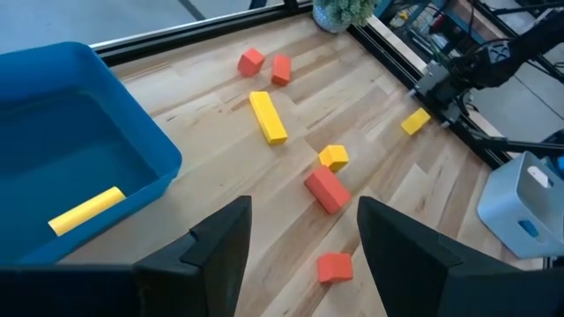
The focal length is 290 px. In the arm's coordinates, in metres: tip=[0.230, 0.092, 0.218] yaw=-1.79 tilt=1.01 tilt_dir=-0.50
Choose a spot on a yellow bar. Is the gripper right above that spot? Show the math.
Yellow bar: pixel (86, 209)
Going straight down, the gripper lands at: (202, 301)
Offset right in the image ≈ -0.122 m
Offset up in the image ≈ 0.064 m
Image right, in the arm's axes = (cos(yaw), sin(yaw)) = (cos(-1.79), sin(-1.79)) = (-0.217, -0.976)
Image up, in the arm's axes = (-sin(yaw), cos(yaw)) = (0.976, -0.217)
Move = offset right * image right + offset up * image up = -0.122 * (-0.217, -0.976) + 0.064 * (0.976, -0.217) = (0.089, 0.105) m
Target = tip + move = (0.230, 0.092) + (0.089, 0.105) = (0.319, 0.197) m
Length of the move = sqrt(0.089^2 + 0.105^2) = 0.138 m
Lined up (within 0.02 m)? 0.138 >= 0.02, so no
